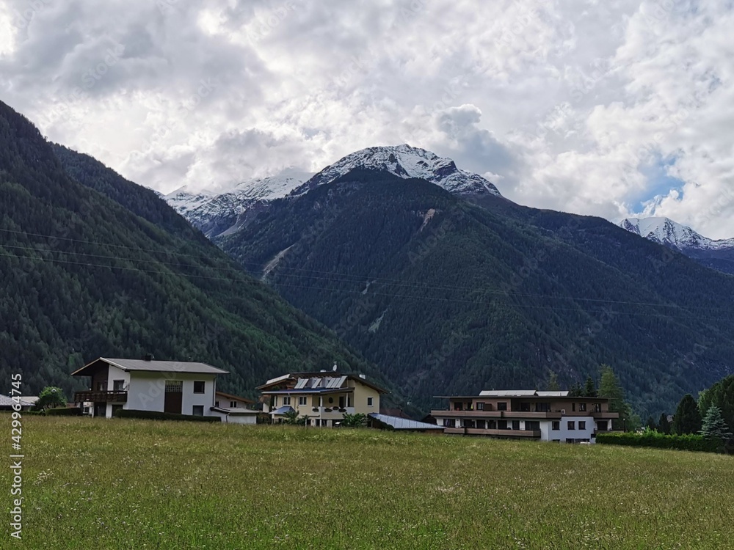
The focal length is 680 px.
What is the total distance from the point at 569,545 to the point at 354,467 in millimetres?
17172

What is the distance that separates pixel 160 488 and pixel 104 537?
22.3 feet

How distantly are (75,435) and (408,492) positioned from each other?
2486 centimetres

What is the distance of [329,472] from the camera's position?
2969cm

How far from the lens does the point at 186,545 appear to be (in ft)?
51.7

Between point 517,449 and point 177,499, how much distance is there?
36.3 metres

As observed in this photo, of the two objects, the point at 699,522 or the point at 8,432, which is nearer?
the point at 699,522

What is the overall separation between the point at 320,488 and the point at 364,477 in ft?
13.5

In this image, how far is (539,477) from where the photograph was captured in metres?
31.8

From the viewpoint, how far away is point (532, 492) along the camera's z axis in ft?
84.5

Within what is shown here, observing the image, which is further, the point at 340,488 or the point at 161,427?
the point at 161,427

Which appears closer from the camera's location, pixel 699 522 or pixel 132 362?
pixel 699 522

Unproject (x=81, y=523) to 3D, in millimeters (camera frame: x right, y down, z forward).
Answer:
(-7279, 6326, 17438)

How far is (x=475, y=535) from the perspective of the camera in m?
17.4

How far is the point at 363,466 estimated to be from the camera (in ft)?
109

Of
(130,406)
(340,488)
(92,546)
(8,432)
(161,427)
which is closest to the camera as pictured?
(92,546)

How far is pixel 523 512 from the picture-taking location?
824 inches

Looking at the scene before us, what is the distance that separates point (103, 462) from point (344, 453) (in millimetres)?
14765

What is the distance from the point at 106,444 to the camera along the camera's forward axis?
36.3 meters

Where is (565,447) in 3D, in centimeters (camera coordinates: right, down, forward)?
(1728, 1505, 5962)

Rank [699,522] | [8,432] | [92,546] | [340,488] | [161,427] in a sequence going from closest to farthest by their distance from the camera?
[92,546] < [699,522] < [340,488] < [8,432] < [161,427]

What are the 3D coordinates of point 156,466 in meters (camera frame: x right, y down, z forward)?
(-8.82, 8.05, 28.73)

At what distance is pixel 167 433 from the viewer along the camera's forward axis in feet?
152
